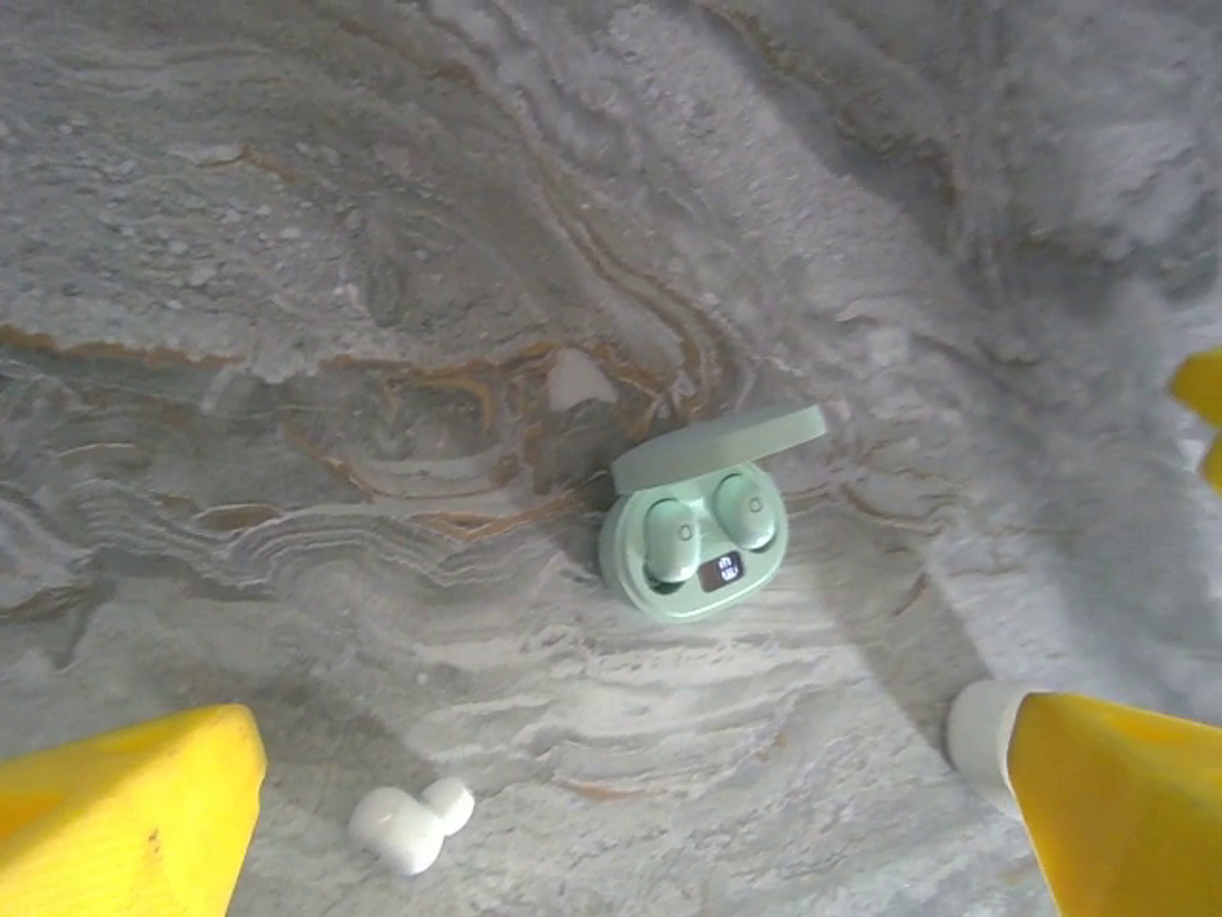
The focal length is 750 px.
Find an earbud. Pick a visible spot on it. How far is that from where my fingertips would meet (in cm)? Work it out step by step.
Where the fingertips would meet: at (630, 741), depth ~ 9.3 cm
Earbud: at (673, 533), depth ~ 19.7 cm
Ahead = object depth - fingertip depth = 19.7 - 9.3 = 10.4 cm
Right of the fingertips ~ 1.3 cm
Down from the fingertips ~ -1.6 cm
Total distance = sqrt(ahead**2 + right**2 + down**2) = sqrt(10.4**2 + 1.3**2 + (-1.6)**2) = 10.6 cm
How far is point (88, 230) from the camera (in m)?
0.160
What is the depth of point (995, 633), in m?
0.292
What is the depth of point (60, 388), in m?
0.154
